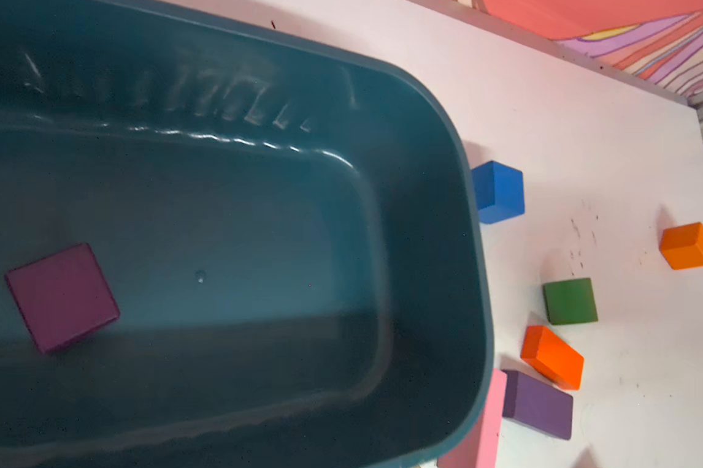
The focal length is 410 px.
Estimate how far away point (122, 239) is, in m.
0.184
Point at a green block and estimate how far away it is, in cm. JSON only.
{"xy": [571, 307], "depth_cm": 29.9}
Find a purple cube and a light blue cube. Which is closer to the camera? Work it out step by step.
Purple cube: pixel (60, 288), depth ~ 14.6 cm
Light blue cube: pixel (497, 181), depth ~ 26.9 cm
Comparison: 14.6 < 26.9
Closer: purple cube
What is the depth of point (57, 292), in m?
0.145
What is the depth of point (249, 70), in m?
0.173
